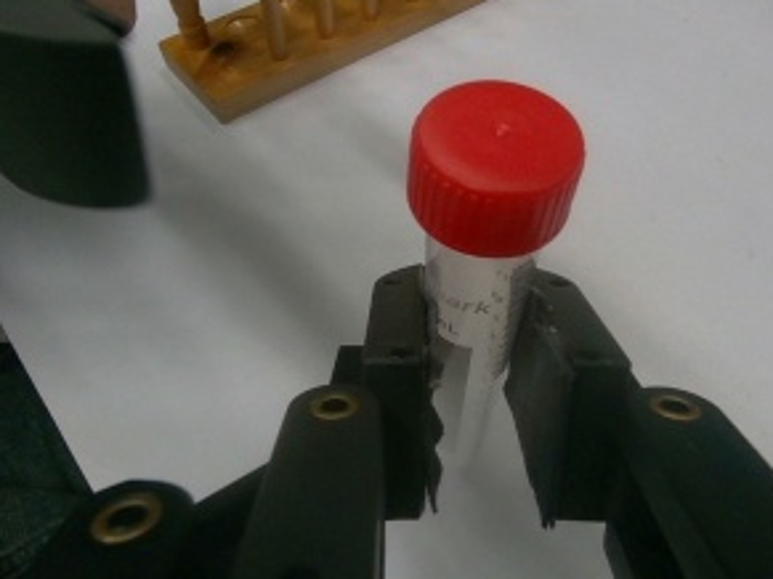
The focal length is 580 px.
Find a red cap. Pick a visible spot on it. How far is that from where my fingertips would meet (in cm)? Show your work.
Where the fingertips would meet: at (459, 330), depth ≈ 11.2 cm
Red cap: at (498, 150), depth ≈ 6.8 cm
Ahead = object depth − fingertip depth = 6.8 − 11.2 = -4.4 cm
Right of the fingertips ≈ 0.1 cm
Down from the fingertips ≈ -2.5 cm
Total distance = √(ahead² + right² + down²) = √((-4.4)² + 0.1² + (-2.5)²) = 5.1 cm
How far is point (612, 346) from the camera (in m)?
0.078
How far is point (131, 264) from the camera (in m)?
0.246
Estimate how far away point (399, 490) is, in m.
0.080
